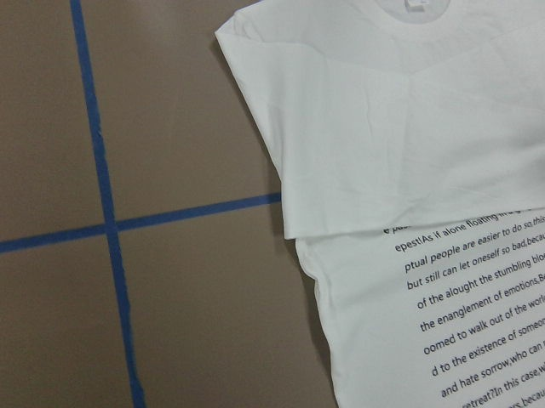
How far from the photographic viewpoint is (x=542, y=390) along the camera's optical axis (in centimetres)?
42.4

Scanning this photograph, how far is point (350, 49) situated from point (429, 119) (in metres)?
0.125

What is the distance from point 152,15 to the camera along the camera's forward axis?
414 mm

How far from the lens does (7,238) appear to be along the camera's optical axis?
334 mm

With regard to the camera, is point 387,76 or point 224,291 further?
point 387,76

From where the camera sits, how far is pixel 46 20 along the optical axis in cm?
38.5

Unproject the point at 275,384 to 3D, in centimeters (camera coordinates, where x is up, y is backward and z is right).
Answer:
(-16.4, -36.4, 0.2)

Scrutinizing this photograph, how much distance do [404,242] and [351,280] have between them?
76mm

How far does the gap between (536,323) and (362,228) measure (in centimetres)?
23.3

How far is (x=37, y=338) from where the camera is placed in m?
0.324

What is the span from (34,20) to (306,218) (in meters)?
0.328

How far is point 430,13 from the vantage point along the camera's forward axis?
0.512 m

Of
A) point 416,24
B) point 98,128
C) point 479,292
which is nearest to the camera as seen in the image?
point 98,128

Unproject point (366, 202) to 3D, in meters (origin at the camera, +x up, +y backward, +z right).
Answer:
(0.004, -0.422, 0.100)

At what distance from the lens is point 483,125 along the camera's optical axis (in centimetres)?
49.1

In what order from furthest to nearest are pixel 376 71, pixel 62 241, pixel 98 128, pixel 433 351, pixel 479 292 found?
pixel 376 71
pixel 479 292
pixel 433 351
pixel 98 128
pixel 62 241

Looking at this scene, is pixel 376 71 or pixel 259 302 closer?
pixel 259 302

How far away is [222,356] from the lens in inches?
14.10

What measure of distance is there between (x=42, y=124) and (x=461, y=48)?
19.56 inches

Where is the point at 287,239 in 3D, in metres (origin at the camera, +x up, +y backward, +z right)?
(-0.032, -0.387, 0.014)

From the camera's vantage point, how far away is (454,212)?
0.449 metres

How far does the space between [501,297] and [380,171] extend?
19.6 cm
